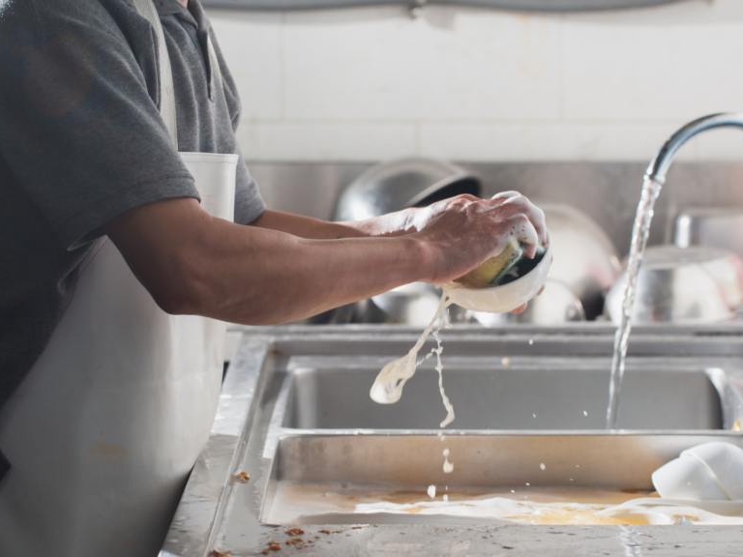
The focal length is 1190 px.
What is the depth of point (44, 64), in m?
0.961
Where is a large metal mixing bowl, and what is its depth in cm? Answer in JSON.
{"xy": [687, 287], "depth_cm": 173.5}
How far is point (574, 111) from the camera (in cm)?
225.8
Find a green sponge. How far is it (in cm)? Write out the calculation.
Position in the image: (492, 268)
Opposite edges: (465, 286), (522, 248)
Size in pixels = sqrt((522 - 465)^2 + (286 - 248)^2) = 69 px
Physical size: about 6.6 cm
Distance from the camera = focal length * physical size / size in pixels = 1190 * 6.6 / 69 = 113.8 cm
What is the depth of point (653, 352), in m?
1.571
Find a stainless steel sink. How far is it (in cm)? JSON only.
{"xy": [479, 468], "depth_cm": 130.9}
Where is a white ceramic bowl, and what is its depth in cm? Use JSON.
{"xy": [716, 476], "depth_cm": 120.3}
